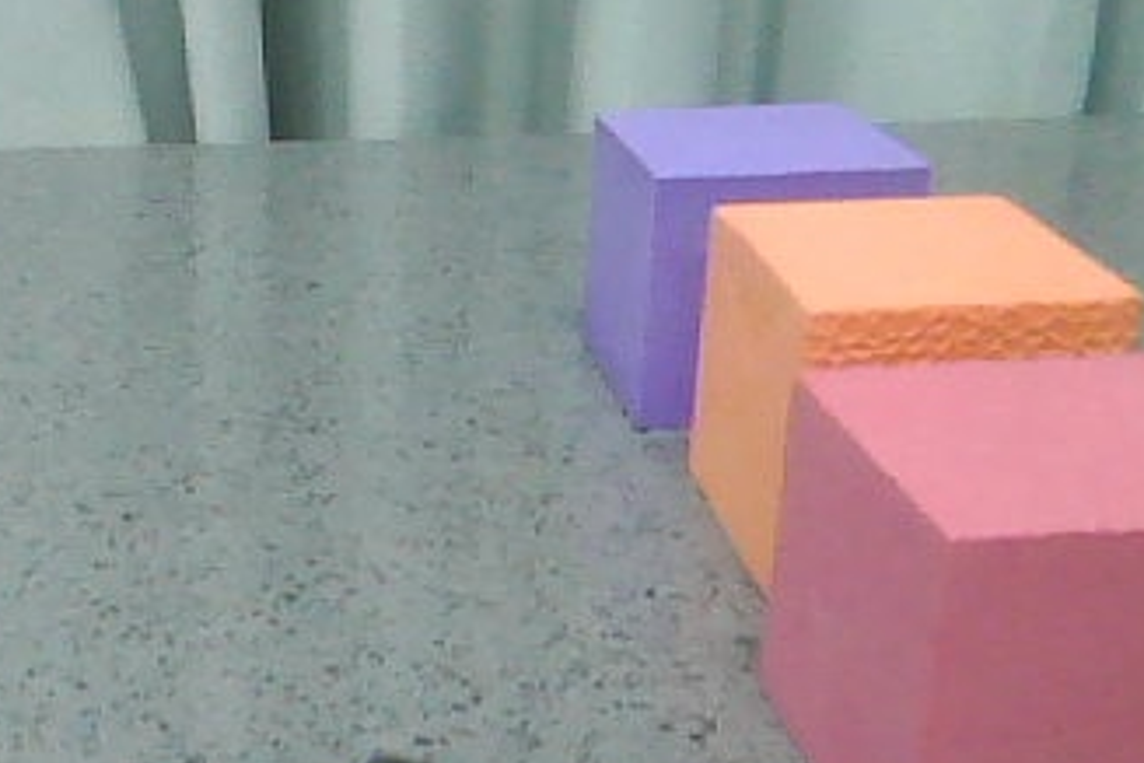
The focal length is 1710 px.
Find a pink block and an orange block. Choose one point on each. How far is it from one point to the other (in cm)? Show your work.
Pink block: at (1065, 617), depth ≈ 22.5 cm
Orange block: at (823, 285), depth ≈ 30.2 cm
Gap across the image ≈ 5.4 cm
Depth gap = 30.2 - 22.5 = 7.7 cm
Straight-line distance = √(gap across the image² + depth gap²) = √(5.4² + 7.7²) = 9.4 cm
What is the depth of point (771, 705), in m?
0.289
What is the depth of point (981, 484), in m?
0.232
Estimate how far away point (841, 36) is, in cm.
65.0
